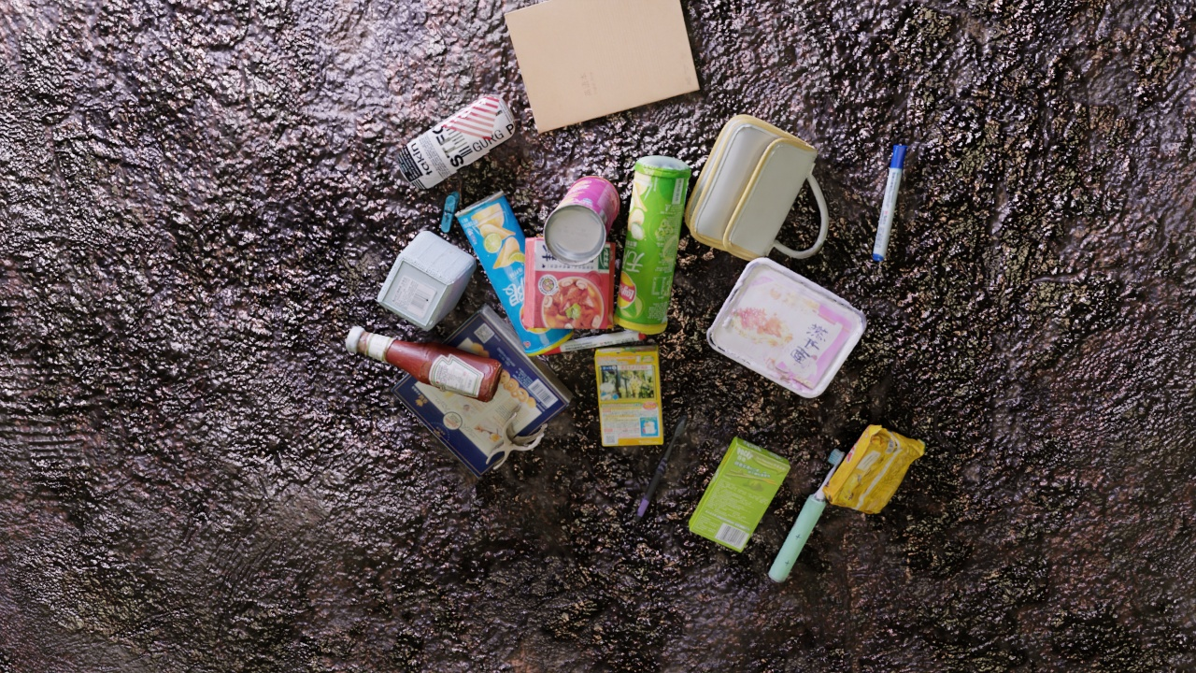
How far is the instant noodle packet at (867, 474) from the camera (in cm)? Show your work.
Edges: (899, 433), (845, 507)
Real span parallel to the image plane ≈ 12.4 cm
Apparent span = √((899 − 845)² + (507 − 433)²) = 92 px
Focal length ≈ 860 px
Distance = focal length × real span / apparent span = 860 × 12.4 / 92 = 115.9 cm
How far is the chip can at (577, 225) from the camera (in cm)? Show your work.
Edges: (600, 177), (563, 261)
Real span parallel to the image plane ≈ 11.0 cm
Apparent span = √((600 − 563)² + (261 − 177)²) = 92 px
Distance = focal length × real span / apparent span = 860 × 11.0 / 92 = 102.8 cm
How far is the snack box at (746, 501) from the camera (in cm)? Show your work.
Edges: (764, 448), (715, 541)
Real span parallel to the image plane ≈ 15.0 cm
Apparent span = √((764 − 715)² + (541 − 448)²) = 105 px
Distance = focal length × real span / apparent span = 860 × 15.0 / 105 = 122.9 cm
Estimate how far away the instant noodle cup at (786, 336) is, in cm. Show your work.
Edges: (728, 297), (844, 360)
Real span parallel to the image plane ≈ 17.4 cm
Apparent span = √((844 − 728)² + (360 − 297)²) = 132 px
Distance = focal length × real span / apparent span = 860 × 17.4 / 132 = 113.4 cm
